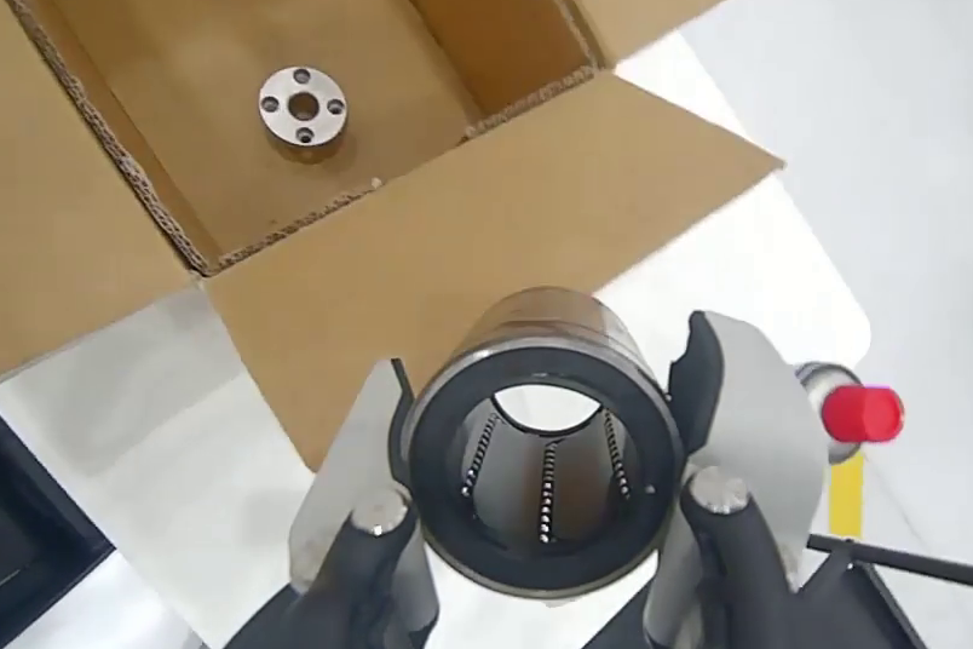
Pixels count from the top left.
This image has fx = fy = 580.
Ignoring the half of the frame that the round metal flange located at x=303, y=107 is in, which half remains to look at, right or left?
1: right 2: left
1
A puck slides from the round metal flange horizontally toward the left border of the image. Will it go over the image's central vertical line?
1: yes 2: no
2
